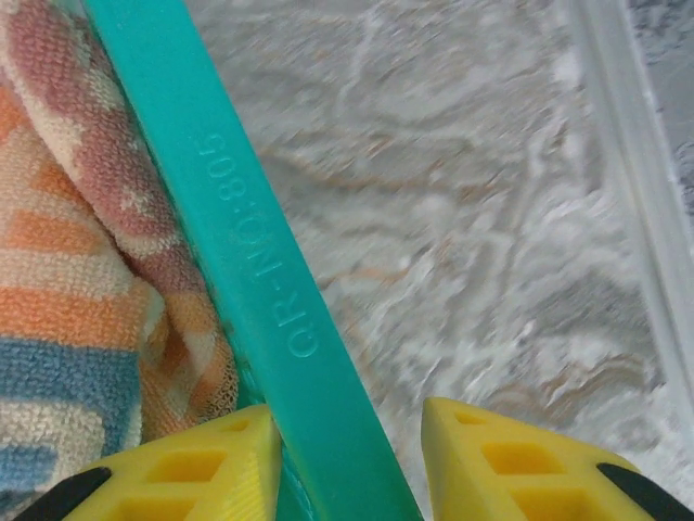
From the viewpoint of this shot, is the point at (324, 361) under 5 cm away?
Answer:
Nope.
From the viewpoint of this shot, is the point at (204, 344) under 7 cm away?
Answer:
Nope.
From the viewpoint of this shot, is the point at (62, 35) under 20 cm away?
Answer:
Yep.
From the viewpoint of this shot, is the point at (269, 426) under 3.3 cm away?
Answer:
Nope.
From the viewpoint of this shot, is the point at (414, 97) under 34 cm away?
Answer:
Yep.
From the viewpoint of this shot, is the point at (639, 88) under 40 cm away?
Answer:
Yep.
